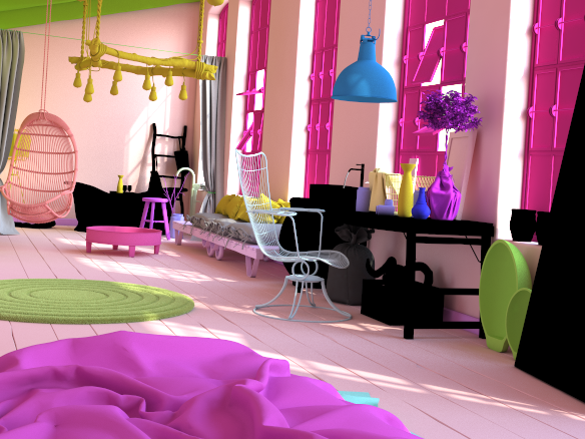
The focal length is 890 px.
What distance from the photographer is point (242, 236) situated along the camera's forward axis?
9.44 meters

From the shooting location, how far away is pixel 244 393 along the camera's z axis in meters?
2.41

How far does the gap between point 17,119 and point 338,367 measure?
10.2 metres

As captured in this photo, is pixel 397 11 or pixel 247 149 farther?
pixel 247 149

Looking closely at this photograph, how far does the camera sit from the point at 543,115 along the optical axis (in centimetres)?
619

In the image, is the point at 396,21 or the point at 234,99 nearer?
the point at 396,21

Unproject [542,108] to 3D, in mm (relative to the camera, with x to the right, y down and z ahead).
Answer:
(1754, -777, 6202)

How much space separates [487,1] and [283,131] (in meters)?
4.43

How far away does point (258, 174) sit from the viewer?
40.0ft

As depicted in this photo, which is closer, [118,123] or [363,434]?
[363,434]

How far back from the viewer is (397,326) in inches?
260

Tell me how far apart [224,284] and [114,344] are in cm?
534

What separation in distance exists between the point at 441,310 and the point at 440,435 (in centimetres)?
294

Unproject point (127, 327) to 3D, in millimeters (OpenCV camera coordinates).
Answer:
(-1082, 705, 5872)

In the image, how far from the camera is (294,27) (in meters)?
10.4

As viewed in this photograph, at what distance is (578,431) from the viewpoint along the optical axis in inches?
159

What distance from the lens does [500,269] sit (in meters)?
6.03

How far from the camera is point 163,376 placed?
3012 millimetres

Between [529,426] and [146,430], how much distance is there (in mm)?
2304

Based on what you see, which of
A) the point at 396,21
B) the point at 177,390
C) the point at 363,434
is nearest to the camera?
the point at 363,434

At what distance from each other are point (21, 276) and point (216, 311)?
7.41 feet

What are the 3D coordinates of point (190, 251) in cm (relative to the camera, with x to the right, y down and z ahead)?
(-130, 40, 1136)

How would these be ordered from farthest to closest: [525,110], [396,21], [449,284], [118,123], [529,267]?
[118,123], [396,21], [449,284], [525,110], [529,267]
